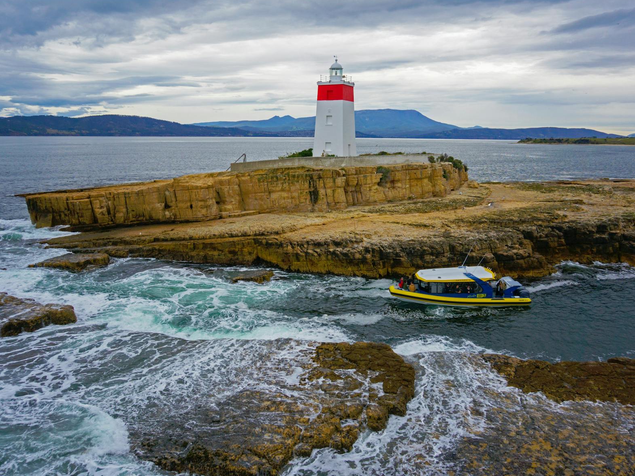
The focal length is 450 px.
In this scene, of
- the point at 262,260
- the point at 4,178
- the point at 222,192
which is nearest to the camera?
the point at 262,260

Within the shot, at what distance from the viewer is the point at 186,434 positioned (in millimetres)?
11963

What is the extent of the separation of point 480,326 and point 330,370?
8262mm

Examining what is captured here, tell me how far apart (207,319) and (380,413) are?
958cm

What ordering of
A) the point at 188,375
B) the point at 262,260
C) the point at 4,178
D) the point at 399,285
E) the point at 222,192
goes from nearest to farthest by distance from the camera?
the point at 188,375
the point at 399,285
the point at 262,260
the point at 222,192
the point at 4,178

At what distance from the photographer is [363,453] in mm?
11544

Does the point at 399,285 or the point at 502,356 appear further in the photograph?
the point at 399,285

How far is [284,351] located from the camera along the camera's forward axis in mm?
16515

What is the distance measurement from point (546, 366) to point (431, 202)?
20246 mm

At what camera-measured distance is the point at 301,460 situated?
11.3 meters

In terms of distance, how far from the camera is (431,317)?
20710mm

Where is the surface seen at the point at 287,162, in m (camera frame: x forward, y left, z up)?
(34.52, 2.30, 5.79)

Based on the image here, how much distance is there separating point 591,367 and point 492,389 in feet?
12.8

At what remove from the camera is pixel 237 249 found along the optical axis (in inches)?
1079

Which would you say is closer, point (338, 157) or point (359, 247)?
point (359, 247)

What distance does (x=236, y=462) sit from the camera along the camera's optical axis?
10.9 metres

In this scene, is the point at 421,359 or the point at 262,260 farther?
the point at 262,260

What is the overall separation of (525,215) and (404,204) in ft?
27.3

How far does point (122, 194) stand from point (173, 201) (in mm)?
3457

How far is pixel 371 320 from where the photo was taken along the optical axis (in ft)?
65.5

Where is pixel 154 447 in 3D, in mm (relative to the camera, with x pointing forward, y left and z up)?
(11594, 4197, -5383)

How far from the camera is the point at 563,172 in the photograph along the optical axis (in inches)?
2961

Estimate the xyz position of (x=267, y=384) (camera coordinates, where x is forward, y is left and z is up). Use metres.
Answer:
(14.22, 1.57, -4.61)
